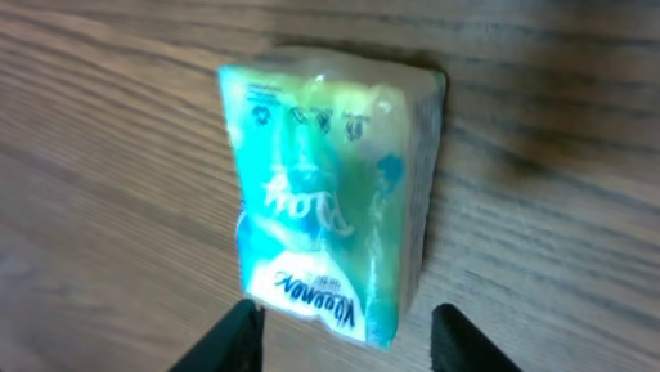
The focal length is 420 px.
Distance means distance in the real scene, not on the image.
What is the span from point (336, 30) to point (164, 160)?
91 mm

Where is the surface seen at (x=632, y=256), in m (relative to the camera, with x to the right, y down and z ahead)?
(0.076, 0.018, 0.100)

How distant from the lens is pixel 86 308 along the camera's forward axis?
0.855 ft

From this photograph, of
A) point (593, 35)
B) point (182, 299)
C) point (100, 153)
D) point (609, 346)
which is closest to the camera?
point (593, 35)

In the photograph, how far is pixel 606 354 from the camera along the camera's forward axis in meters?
0.116

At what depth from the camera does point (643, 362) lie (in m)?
0.112

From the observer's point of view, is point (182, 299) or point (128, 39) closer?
point (128, 39)

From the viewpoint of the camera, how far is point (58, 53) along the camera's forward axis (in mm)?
163

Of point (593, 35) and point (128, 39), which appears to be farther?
point (128, 39)

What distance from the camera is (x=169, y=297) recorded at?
0.210 metres

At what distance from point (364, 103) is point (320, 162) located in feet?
0.053

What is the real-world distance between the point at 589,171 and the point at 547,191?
0.036 ft

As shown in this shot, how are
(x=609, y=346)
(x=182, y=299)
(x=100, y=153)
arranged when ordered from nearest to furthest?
(x=609, y=346) → (x=100, y=153) → (x=182, y=299)

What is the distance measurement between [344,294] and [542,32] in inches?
2.93

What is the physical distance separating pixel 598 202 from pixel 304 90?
0.249ft

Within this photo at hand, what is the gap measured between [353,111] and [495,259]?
67 millimetres

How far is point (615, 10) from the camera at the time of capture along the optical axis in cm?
7.9

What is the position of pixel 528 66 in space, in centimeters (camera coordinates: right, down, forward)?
(4.5, -2.7, 9.1)

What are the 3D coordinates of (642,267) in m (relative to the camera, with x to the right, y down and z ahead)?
(0.079, 0.020, 0.100)

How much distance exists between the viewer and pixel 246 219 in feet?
0.344

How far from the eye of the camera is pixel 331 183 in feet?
0.293

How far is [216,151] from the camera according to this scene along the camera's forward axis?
0.149 m

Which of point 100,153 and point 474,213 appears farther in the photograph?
point 100,153
